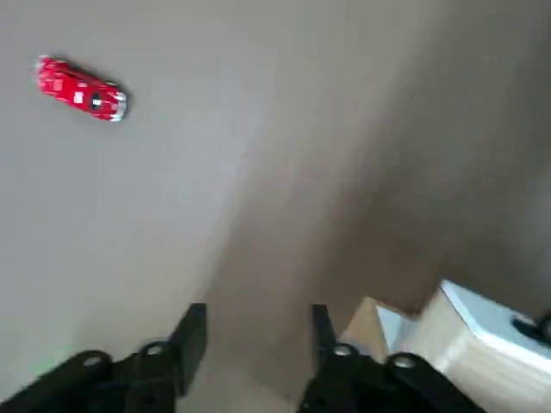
- Sideways and up-down adjustment to point the claw at the red toy car? Answer in mm.
- left 213 mm, then up 156 mm
- Quick check: fingertips to the red toy car, along the approach axis, how far? Answer in mm.
- about 269 mm
